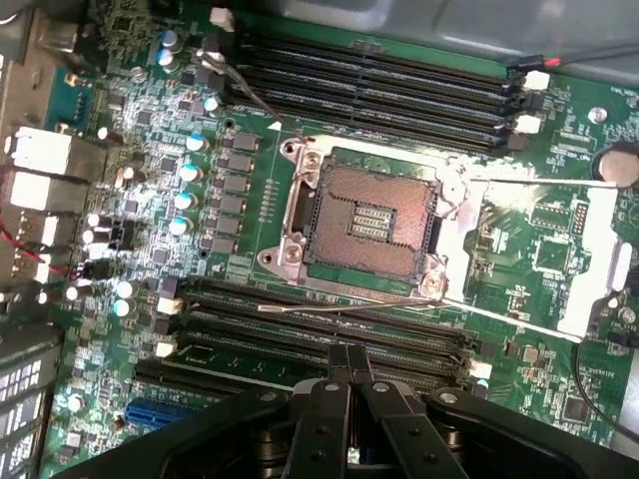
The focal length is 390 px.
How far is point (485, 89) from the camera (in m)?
0.189
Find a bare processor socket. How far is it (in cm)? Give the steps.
Pixel: (364, 215)
Endpoints: (314, 209), (430, 232)
Size in pixels = sqrt((430 - 314)^2 + (232 - 209)^2) = 118 px
True size ≈ 5.8 cm
Distance = focal length * true size / size in pixels = 390 * 5.8 / 118 = 19.2 cm
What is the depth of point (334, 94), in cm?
19.3
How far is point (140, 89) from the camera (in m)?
0.197
